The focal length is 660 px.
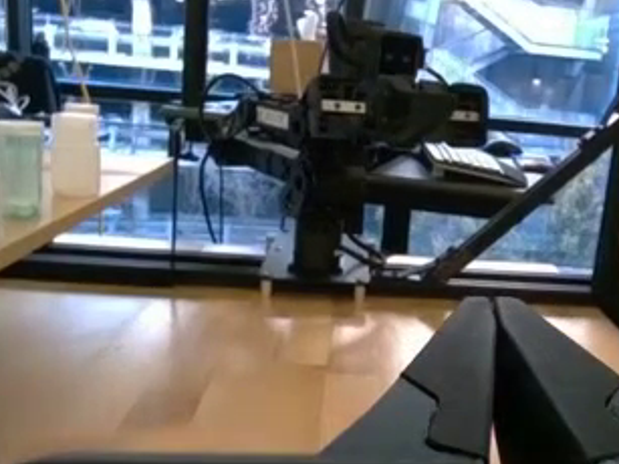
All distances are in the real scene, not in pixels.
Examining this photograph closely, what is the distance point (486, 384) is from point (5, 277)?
2.726 ft

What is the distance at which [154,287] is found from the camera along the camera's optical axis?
2.583ft

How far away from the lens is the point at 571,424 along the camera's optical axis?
0.060 meters

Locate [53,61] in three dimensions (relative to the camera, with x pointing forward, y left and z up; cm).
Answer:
(375.4, 133.4, 91.3)

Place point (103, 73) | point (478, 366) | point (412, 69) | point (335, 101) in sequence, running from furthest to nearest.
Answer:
point (103, 73) → point (412, 69) → point (335, 101) → point (478, 366)

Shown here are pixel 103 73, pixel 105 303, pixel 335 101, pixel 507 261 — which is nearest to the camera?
pixel 335 101

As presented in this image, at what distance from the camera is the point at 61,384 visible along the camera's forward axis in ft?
1.791

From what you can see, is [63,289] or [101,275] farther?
[101,275]

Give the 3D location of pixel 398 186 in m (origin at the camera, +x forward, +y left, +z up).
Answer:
(1.317, -0.183, 0.092)

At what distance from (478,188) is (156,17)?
276.1cm

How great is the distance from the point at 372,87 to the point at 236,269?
0.307m

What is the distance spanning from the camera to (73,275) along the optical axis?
32.19 inches

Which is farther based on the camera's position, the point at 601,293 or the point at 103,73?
the point at 103,73

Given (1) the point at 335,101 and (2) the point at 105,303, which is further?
(2) the point at 105,303

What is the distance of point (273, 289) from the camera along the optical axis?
0.787 metres

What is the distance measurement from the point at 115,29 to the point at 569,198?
3.247 metres

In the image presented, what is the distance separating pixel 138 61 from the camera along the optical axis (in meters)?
3.651

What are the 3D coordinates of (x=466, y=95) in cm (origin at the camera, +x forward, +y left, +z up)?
(62.5, -15.5, 13.4)

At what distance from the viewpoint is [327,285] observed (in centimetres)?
78.1

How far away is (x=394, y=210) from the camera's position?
1.464 metres

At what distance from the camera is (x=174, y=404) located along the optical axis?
1.698 ft

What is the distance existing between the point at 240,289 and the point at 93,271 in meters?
0.171

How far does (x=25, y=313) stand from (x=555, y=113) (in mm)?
3303
